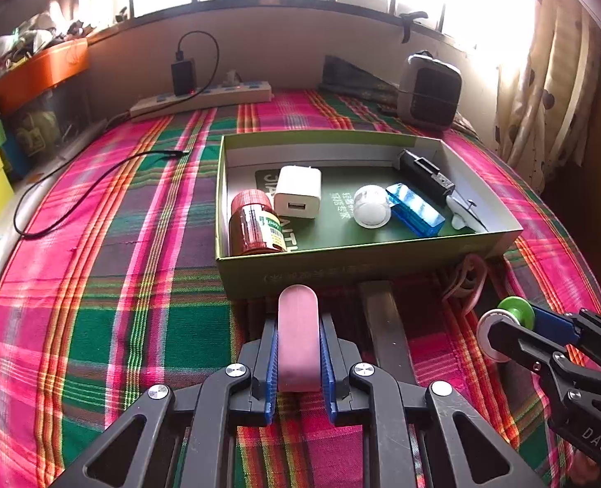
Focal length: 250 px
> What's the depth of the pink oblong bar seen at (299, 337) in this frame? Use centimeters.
about 10.3 cm
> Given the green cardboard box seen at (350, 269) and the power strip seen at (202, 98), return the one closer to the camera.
the green cardboard box
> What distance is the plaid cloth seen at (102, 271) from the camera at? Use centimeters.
about 14.1 cm
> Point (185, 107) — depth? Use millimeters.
about 357 mm
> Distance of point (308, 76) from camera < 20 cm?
nope
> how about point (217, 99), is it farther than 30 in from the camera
nope
